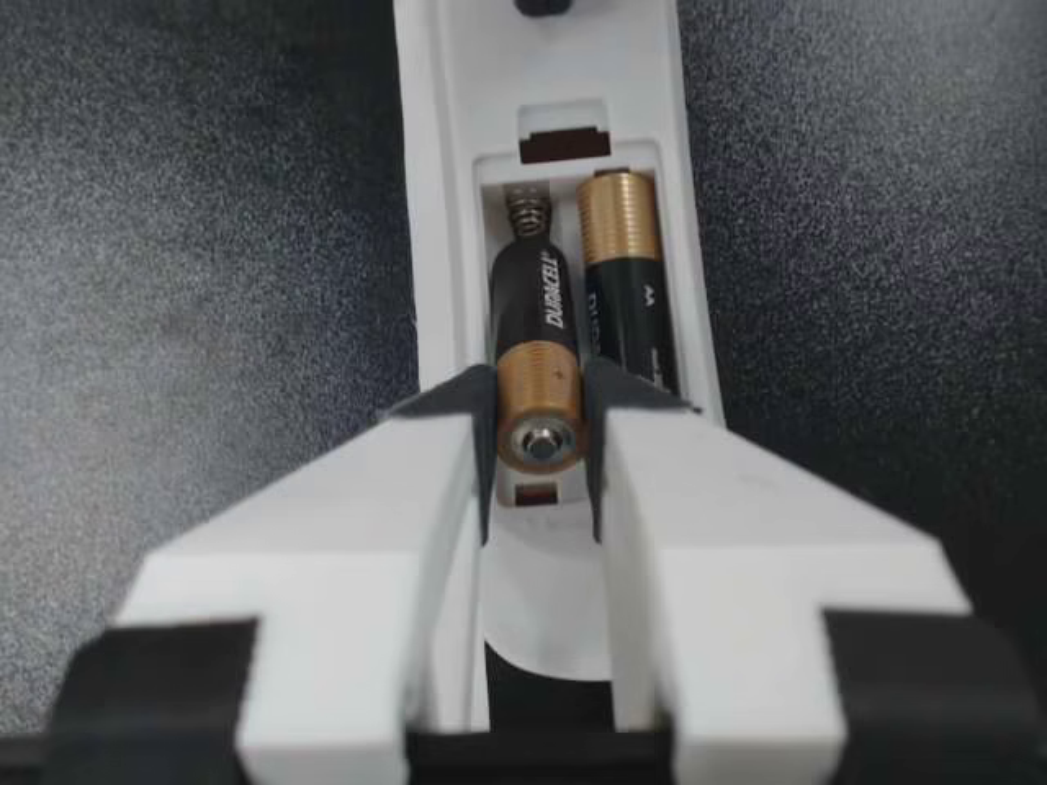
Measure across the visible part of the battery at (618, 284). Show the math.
Real span ≈ 1.3 cm
Edges: (586, 289), (665, 279)
Span in pixels = √((665 − 586)² + (289 − 279)²) = 80 px
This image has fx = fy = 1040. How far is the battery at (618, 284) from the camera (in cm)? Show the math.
Depth = focal length × real span ÷ span in pixels = 1040 × 1.3 ÷ 80 = 16.9 cm
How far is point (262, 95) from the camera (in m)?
0.210
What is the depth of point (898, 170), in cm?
20.0
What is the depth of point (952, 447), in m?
0.189
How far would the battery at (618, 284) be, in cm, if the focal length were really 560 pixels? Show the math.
Depth = focal length × real span ÷ span in pixels = 560 × 1.3 ÷ 80 = 9.1 cm
